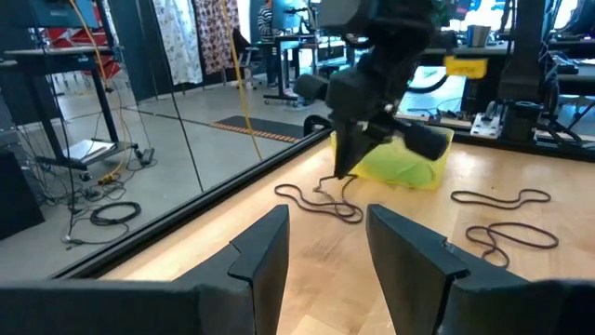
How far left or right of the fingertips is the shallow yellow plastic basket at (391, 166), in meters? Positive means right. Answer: +0.132
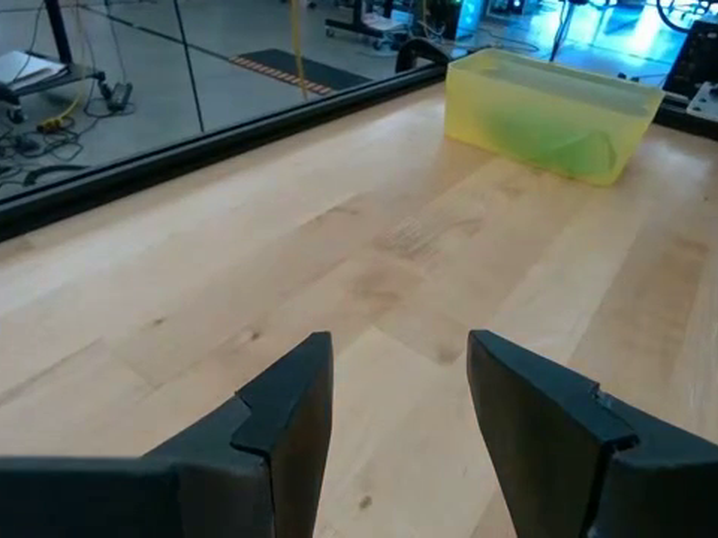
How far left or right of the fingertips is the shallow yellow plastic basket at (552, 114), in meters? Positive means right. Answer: +0.164
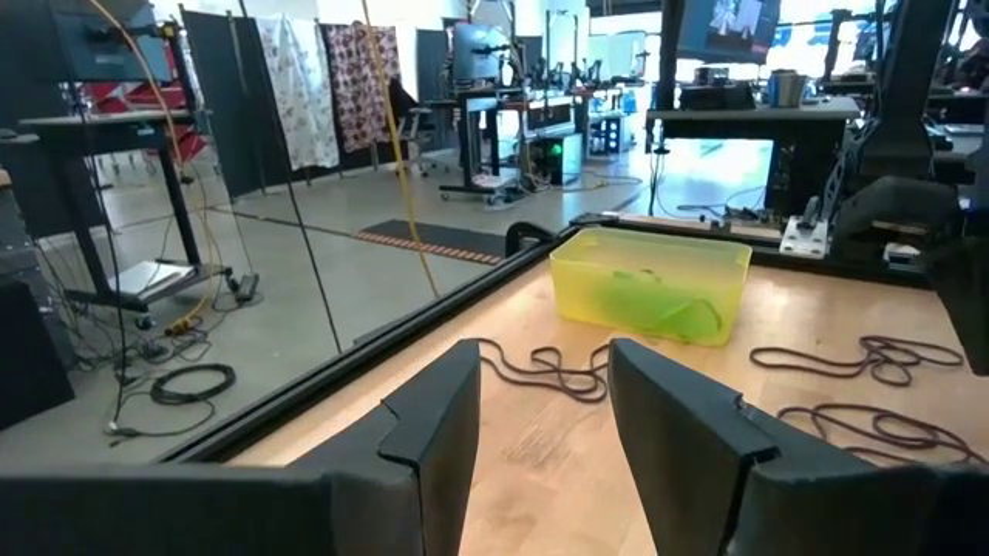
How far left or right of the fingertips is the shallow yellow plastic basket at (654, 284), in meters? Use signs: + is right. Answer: +0.133
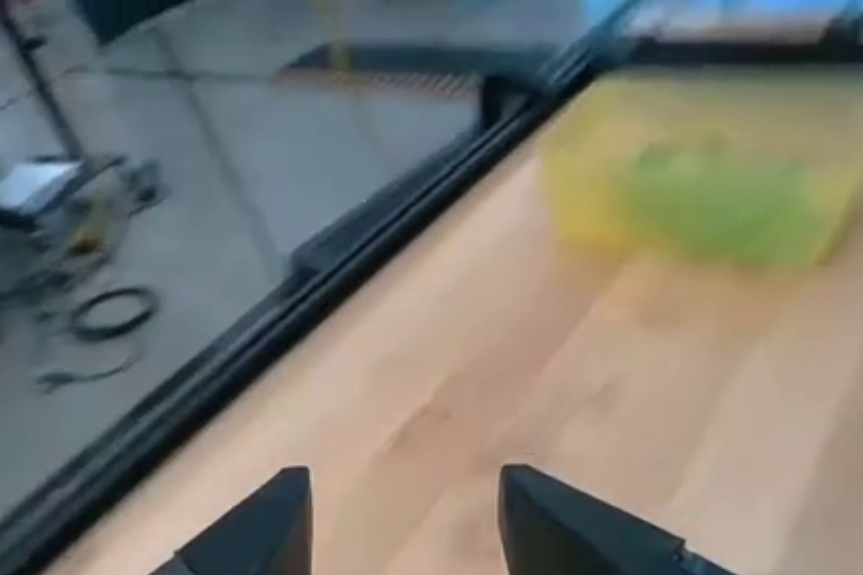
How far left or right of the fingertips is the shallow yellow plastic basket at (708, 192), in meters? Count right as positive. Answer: +0.209
